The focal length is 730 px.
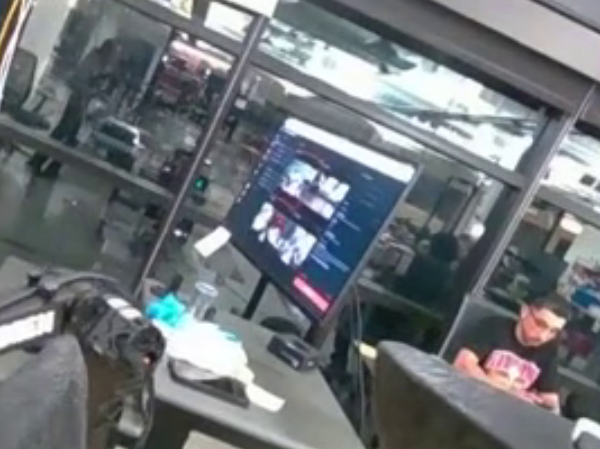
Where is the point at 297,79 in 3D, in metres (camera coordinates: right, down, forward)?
(-0.026, -0.721, 3.684)

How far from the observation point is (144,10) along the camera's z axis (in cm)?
349.6

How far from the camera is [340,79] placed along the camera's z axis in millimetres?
3700

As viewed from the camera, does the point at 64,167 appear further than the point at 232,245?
Yes

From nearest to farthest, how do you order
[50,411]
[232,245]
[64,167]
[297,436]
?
[50,411] < [297,436] < [232,245] < [64,167]

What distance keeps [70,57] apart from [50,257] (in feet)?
3.30

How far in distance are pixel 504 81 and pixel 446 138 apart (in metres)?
0.37

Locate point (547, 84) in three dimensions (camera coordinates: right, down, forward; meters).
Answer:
(1.160, -0.674, 3.753)

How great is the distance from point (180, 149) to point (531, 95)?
1731mm

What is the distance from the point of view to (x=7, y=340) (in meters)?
0.52

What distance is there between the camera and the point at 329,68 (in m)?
3.68

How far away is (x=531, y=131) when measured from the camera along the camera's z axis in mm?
3871

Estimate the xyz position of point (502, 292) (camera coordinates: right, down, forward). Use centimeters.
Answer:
(99.9, 35.0, 390.2)

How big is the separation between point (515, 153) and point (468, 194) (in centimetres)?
30.2

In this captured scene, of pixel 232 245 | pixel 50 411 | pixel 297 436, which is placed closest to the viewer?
pixel 50 411

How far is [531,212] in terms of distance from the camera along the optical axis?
3898 millimetres

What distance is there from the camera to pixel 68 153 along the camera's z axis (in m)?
3.49

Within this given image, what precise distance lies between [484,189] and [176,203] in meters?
1.56

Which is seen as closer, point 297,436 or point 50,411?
point 50,411

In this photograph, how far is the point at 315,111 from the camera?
3687 millimetres

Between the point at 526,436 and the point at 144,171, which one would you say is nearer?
the point at 526,436

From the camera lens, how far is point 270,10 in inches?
139.14

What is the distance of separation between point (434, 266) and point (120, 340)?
11.166ft
